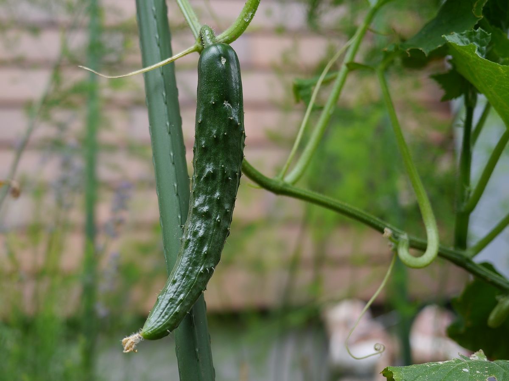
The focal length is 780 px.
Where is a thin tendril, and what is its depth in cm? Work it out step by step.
Pixel: (311, 108)
Endpoints: (279, 177), (353, 37)
Apparent size = √((353 − 279)² + (177 − 37)²) = 158 px
Physical size ≈ 10.6 cm
Distance = focal length × physical size ÷ apparent size = 780 × 10.6 ÷ 158 = 52.3 cm
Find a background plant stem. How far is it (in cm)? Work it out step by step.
Pixel: (465, 176)
Endpoints: (458, 248), (472, 89)
Apparent size = √((472 − 458)² + (248 − 89)²) = 160 px
Physical size ≈ 10.7 cm
Distance = focal length × physical size ÷ apparent size = 780 × 10.7 ÷ 160 = 52.2 cm
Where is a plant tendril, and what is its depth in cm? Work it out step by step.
Pixel: (416, 190)
Endpoints: (384, 63), (427, 264)
Apparent size = √((427 − 384)² + (264 − 63)²) = 206 px
Physical size ≈ 13.4 cm
Distance = focal length × physical size ÷ apparent size = 780 × 13.4 ÷ 206 = 50.7 cm
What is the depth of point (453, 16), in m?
0.514
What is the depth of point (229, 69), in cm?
40.7
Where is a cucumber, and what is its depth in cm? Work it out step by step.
Pixel: (205, 184)
Endpoints: (172, 329), (231, 47)
Apparent size = √((231 − 172)² + (329 − 47)²) = 288 px
Physical size ≈ 15.2 cm
Distance = focal length × physical size ÷ apparent size = 780 × 15.2 ÷ 288 = 41.2 cm
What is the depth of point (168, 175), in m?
0.427
